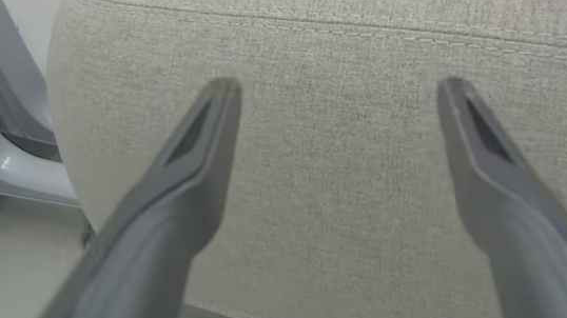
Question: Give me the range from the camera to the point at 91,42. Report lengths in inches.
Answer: 11.5 in

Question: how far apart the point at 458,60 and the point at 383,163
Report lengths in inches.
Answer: 2.3 in

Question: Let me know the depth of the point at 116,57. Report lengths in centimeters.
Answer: 28.1 cm

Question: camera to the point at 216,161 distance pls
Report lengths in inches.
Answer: 3.6 in

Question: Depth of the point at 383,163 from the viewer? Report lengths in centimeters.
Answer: 23.1 cm

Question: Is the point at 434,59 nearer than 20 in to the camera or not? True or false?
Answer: true

